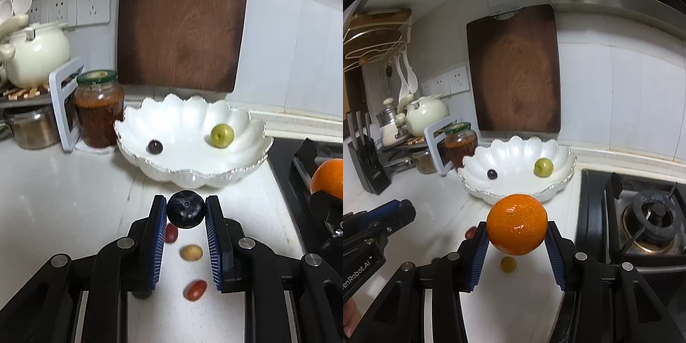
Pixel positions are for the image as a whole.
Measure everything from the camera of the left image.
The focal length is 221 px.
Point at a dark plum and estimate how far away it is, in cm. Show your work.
Location: (186, 209)
Edges: (185, 190), (185, 229)
Size in the image = 229 − 190 = 39 px
Physical size ≈ 2.2 cm
Distance = focal length × physical size / size in the image = 221 × 2.2 / 39 = 12.5 cm
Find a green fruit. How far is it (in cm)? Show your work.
Location: (222, 135)
Edges: (214, 147), (229, 125)
Size in the image = √((229 − 214)² + (147 − 125)²) = 27 px
Physical size ≈ 5.2 cm
Distance = focal length × physical size / size in the image = 221 × 5.2 / 27 = 42.6 cm
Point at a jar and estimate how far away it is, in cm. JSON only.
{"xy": [99, 108], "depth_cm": 37.7}
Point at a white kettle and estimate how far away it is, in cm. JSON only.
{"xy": [39, 52], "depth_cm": 33.1}
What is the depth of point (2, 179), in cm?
32.1
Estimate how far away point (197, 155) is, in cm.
42.3
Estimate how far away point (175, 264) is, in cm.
24.0
